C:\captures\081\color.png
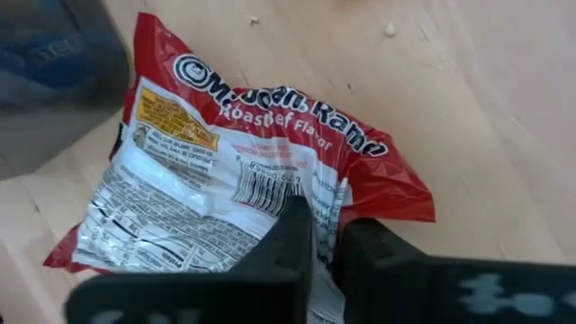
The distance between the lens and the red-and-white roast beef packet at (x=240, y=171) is 0.107 m.
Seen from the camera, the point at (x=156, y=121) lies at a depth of 0.112 m.
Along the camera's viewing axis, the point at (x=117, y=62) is 0.140 m out.
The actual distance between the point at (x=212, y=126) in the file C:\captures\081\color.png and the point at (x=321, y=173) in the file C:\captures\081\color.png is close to 0.044 m.
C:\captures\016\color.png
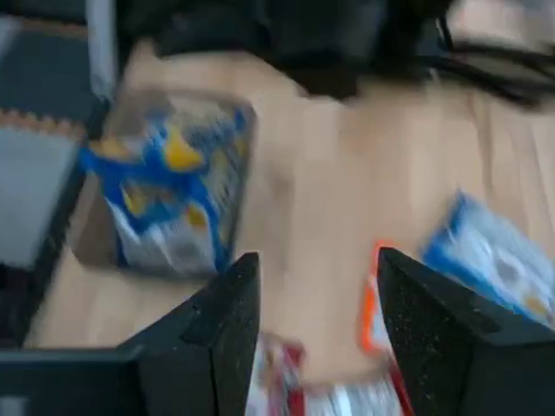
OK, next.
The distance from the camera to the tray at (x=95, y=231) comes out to 0.411 m.
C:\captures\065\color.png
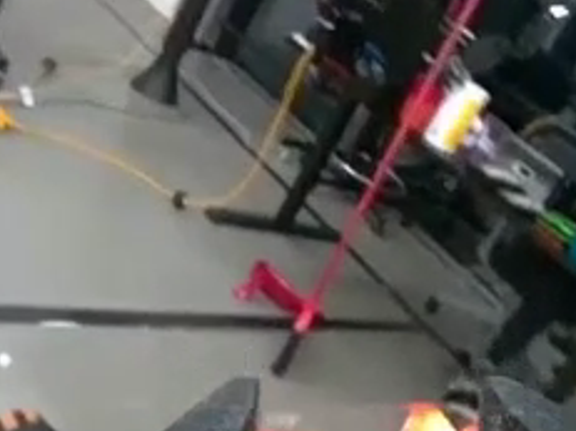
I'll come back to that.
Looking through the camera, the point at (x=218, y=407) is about 0.094 m away.
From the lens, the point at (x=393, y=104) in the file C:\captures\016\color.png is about 0.508 m away.
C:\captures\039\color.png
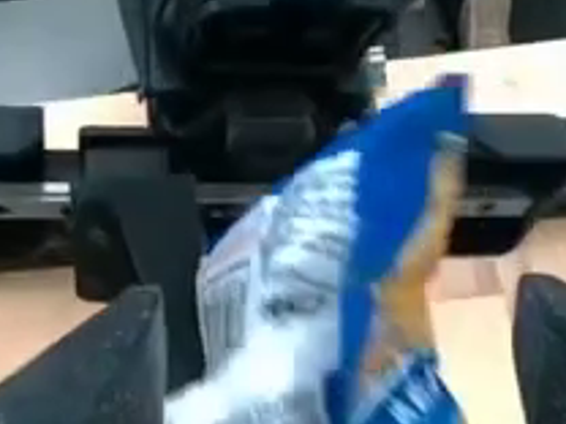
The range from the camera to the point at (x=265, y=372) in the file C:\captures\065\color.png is 2.281 m.
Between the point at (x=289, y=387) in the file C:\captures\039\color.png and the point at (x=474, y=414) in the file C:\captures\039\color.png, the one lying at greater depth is the point at (x=474, y=414) in the file C:\captures\039\color.png.
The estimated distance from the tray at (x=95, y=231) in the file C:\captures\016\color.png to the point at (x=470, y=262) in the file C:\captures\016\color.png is 0.398 m.
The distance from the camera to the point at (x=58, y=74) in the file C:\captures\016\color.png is 1.472 m.
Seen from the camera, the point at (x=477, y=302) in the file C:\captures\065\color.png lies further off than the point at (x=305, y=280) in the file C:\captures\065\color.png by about 0.505 m.
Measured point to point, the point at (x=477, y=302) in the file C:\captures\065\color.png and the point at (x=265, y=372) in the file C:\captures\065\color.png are 1.428 m apart.
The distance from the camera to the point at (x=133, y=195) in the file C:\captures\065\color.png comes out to 2.816 m.
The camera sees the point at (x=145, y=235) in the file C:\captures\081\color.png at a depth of 0.107 m.
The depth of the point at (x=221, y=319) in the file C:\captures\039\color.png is 0.141 m.
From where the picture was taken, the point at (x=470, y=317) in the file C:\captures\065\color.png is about 3.245 m away.
